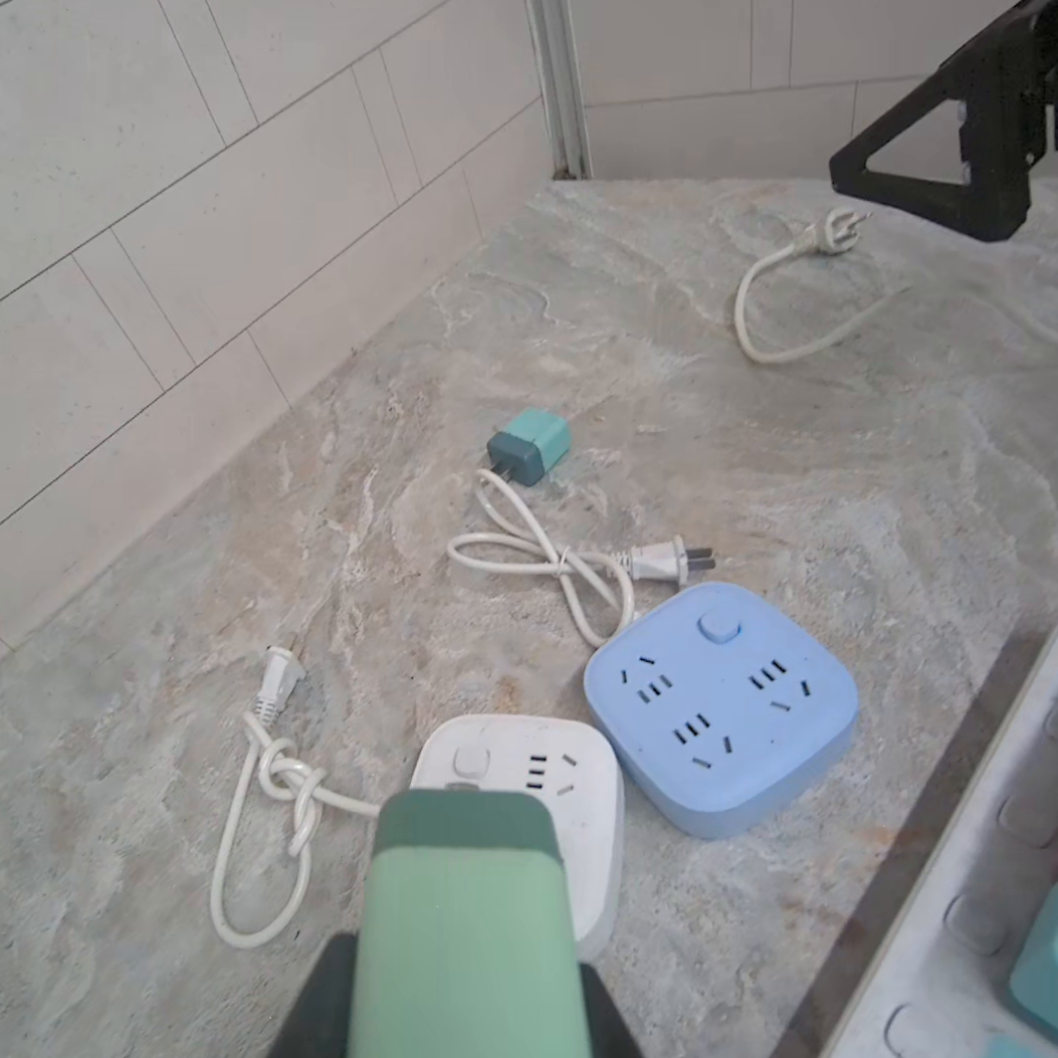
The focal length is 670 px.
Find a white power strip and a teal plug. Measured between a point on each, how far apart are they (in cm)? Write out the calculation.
White power strip: pixel (547, 758), depth ≈ 30.9 cm
Teal plug: pixel (525, 448), depth ≈ 46.4 cm
Gap in the image plane ≈ 16.2 cm
Depth gap = 46.4 − 30.9 = 15.5 cm
Straight-line distance = √(gap in the image plane² + depth gap²) = √(16.2² + 15.5²) = 22.4 cm
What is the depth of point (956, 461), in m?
0.374
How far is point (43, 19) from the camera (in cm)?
47.1
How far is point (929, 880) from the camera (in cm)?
23.5
